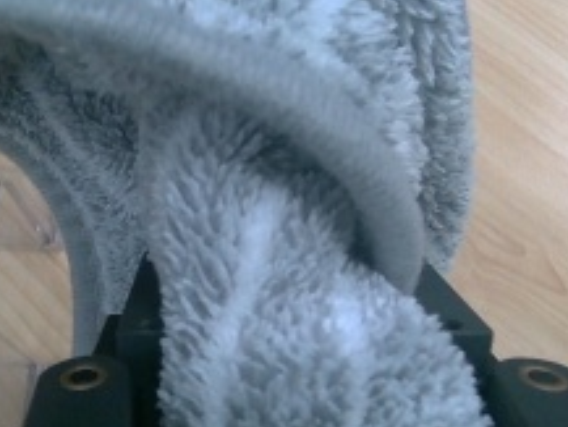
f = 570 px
- Need to know how much deeper the surface at (532, 45) is than the surface at (307, 281).
- 27.0 centimeters
- Looking at this photo, is the grey fluffy cloth near (302, 370) or the surface at (566, 85) farther from where the picture was taken?
- The surface at (566, 85)
- In this picture, how far from the camera is the surface at (566, 189)?
- 30.6 centimeters
- How far back from the lens is the surface at (263, 386)?
- 6.8 centimeters
- How far does the camera sit from the surface at (545, 334)?
- 27.0 centimeters
- Find the distance between the surface at (37, 247) and the camera.
- 25.7 centimeters
- I'd like to know the distance between the surface at (307, 281) and the grey fluffy cloth near (302, 370).
- 1.3 centimeters
- If you stretched a string from the surface at (263, 386) straight to the surface at (566, 85), how long would it be?
- 32.4 centimeters
